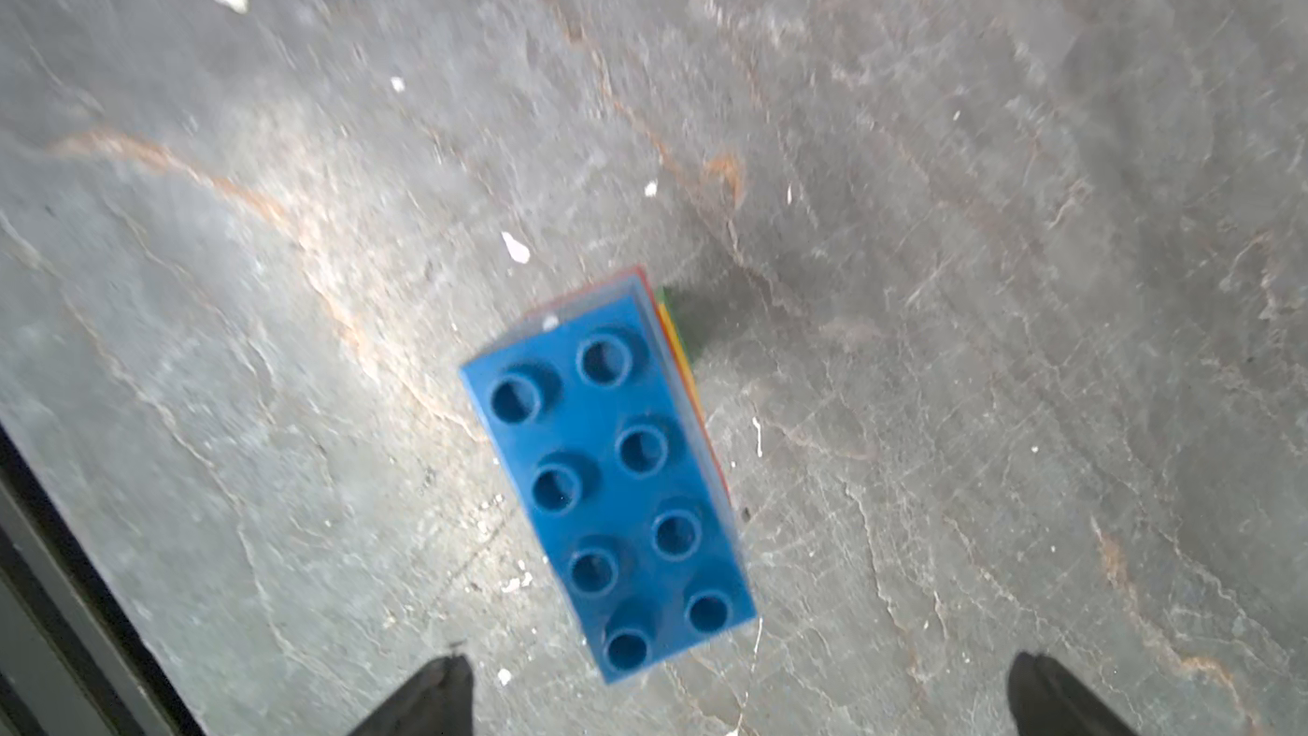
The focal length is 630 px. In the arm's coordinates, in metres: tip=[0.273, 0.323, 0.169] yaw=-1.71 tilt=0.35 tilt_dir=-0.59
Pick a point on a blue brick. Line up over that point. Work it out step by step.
Blue brick: at (578, 390)
Spot straight below the gripper: (729, 605)
Gap right in the image: about -0.026 m
Gap up in the image: about 0.039 m
Image right, in the arm's axes = (cos(yaw), sin(yaw)) = (cos(-1.71), sin(-1.71)) = (-0.139, -0.990)
Image up, in the arm's axes = (-sin(yaw), cos(yaw)) = (0.990, -0.139)
Move = gap right * image right + gap up * image up = -0.026 * (-0.139, -0.990) + 0.039 * (0.990, -0.139) = (0.042, 0.020) m
Goal = tip + move = (0.273, 0.323) + (0.042, 0.020) = (0.315, 0.343) m
Distance to move = sqrt(0.042^2 + 0.020^2) = 0.047 m
Lined up before moving (within 0.02 m)? 0.047 >= 0.02, so no
